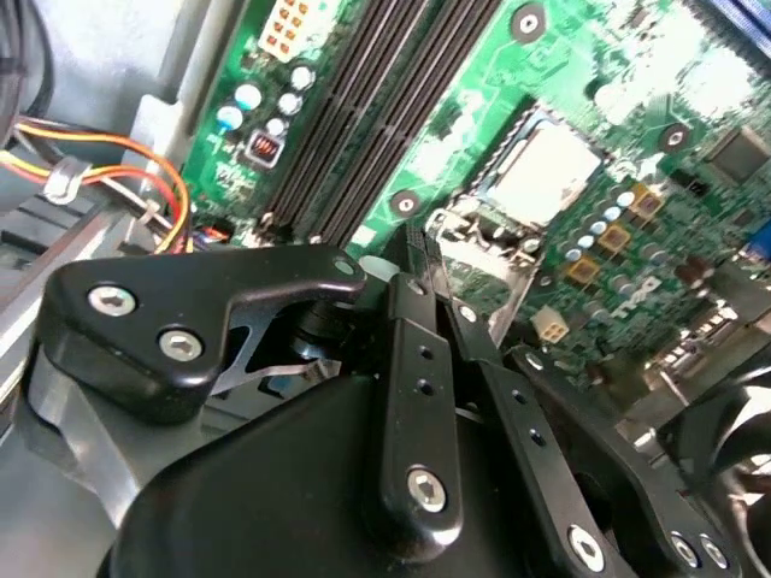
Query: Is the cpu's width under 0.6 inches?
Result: no
